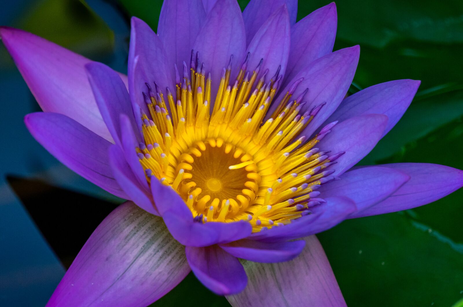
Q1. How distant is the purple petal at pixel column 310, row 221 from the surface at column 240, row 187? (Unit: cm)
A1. roughly 4.9 centimetres

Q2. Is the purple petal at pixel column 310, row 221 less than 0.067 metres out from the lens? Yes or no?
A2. no

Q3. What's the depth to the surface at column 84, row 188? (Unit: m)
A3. roughly 0.150 metres

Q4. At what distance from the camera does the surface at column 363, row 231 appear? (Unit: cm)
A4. roughly 15.0 centimetres

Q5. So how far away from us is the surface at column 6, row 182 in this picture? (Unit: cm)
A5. roughly 14.4 centimetres

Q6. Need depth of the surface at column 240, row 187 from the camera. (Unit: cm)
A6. roughly 15.5 centimetres

